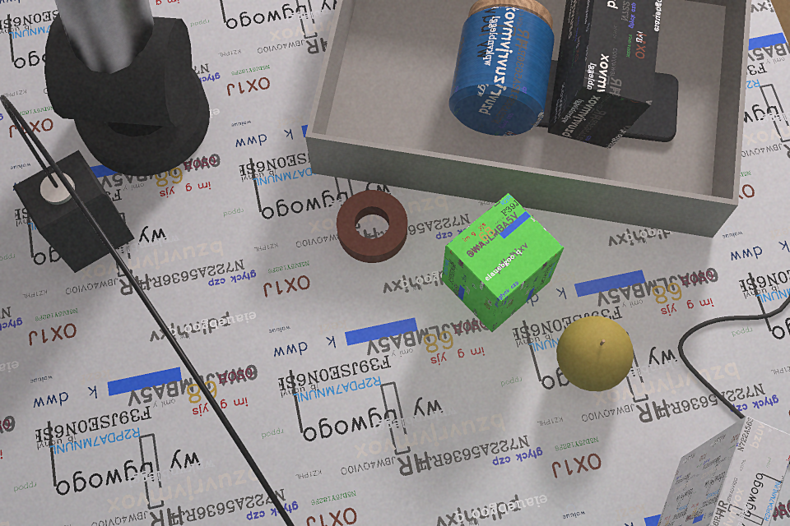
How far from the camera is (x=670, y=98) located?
97.5 centimetres

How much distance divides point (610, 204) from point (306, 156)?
289 mm

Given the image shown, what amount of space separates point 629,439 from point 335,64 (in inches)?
17.27

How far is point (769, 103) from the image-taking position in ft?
3.23

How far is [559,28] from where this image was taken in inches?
39.85

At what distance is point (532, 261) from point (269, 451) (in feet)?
0.91

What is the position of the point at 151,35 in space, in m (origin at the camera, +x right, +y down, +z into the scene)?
(-0.206, -0.192, 0.850)

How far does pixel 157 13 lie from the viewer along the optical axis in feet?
3.36

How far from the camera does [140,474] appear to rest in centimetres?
86.1

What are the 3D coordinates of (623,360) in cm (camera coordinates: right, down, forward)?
(19.1, 8.1, 84.1)

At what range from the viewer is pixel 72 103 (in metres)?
0.87

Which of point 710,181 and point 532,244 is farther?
point 710,181

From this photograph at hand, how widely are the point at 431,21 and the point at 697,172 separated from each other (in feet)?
0.99

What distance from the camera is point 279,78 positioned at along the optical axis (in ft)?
3.27

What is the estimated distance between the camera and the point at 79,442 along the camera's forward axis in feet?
2.86

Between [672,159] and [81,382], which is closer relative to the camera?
[81,382]
